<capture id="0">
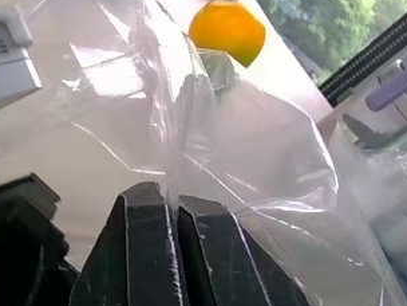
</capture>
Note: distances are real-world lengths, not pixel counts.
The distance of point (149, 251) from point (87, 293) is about 1.1 centimetres.
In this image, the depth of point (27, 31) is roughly 14.4 centimetres.
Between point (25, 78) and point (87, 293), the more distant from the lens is point (25, 78).
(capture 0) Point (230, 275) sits 7.0 centimetres from the camera.
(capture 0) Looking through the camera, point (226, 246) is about 7.6 centimetres away.
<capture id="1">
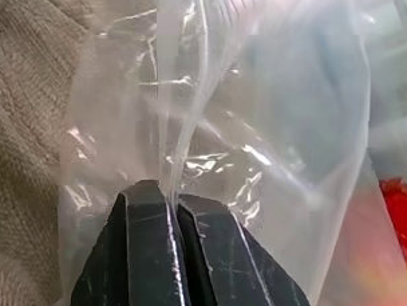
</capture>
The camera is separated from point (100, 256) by 7.2 centimetres.
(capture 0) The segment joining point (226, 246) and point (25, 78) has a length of 9.2 centimetres.
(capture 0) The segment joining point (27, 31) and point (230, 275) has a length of 10.3 centimetres.
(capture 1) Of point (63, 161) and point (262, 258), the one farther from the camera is point (63, 161).
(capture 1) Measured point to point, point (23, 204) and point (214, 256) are 4.9 centimetres apart.
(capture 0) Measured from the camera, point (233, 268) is 7.1 centimetres away.
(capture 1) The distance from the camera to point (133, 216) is 7.9 centimetres.
